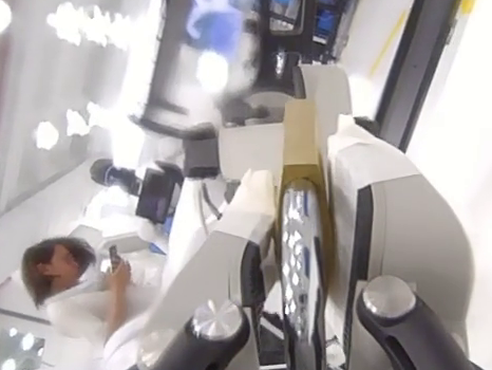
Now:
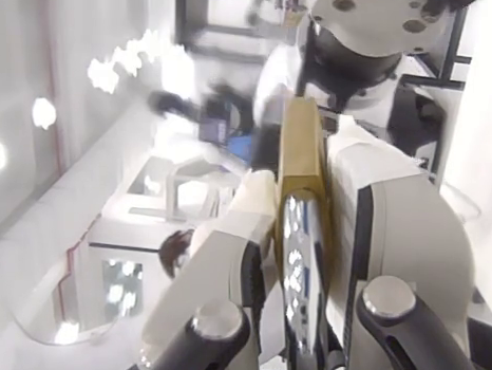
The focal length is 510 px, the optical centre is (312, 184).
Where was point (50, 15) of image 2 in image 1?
[6, 70]
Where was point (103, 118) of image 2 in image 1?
[38, 179]
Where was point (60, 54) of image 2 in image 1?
[7, 109]
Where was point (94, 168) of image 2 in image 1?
[15, 228]
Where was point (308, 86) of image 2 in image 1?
moved
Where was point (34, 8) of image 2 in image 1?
out of view
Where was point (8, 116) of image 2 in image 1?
out of view
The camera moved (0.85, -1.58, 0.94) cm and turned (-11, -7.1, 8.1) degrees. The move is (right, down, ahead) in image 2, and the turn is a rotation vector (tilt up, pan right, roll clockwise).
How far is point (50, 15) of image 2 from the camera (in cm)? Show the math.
In image 1: (6, 70)
Lens distortion: small
With the camera's turn undone = (6, 70) rotated by (11, 7.1, -8.1) degrees = (54, 14)
Disparity in x = 54 − 50 = 4 px, too small to triangulate
Depth by eye ≈ 469.9 cm
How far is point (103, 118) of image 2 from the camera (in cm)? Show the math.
In image 1: (38, 179)
Lens distortion: small
With the camera's turn undone = (38, 179) rotated by (11, 7.1, -8.1) degrees = (107, 116)
Disparity in x = 107 − 103 = 4 px, too small to triangulate
Depth by eye ≈ 552.6 cm
